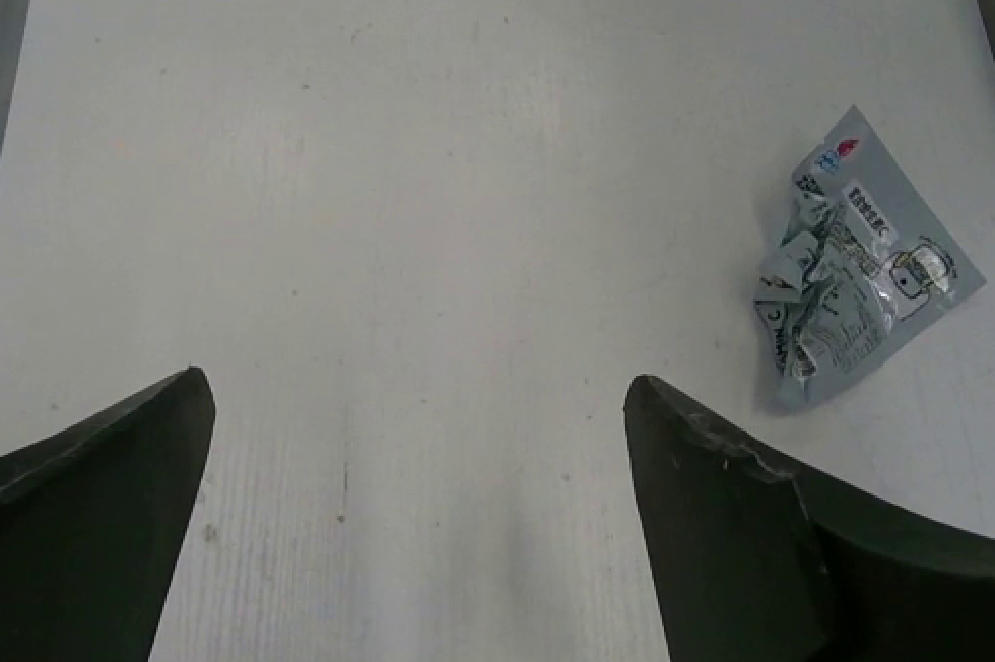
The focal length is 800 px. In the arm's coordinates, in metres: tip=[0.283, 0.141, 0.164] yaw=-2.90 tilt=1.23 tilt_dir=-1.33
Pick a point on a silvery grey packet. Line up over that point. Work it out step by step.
Silvery grey packet: pixel (866, 269)
Spot straight below the gripper: (438, 490)
Offset right in the image ≈ 0.163 m
Offset up in the image ≈ 0.082 m
Image right, in the arm's axes = (cos(yaw), sin(yaw)) = (cos(-2.90), sin(-2.90)) = (-0.971, -0.239)
Image up, in the arm's axes = (-sin(yaw), cos(yaw)) = (0.239, -0.971)
Move = offset right × image right + offset up × image up = 0.163 × (-0.971, -0.239) + 0.082 × (0.239, -0.971) = (-0.139, -0.119) m
New position = tip + move = (0.283, 0.141) + (-0.139, -0.119) = (0.144, 0.022) m
Distance to move = √((-0.139)² + (-0.119)²) = 0.183 m
Lined up before moving (within 0.02 m)? 0.183 ≥ 0.02, so no
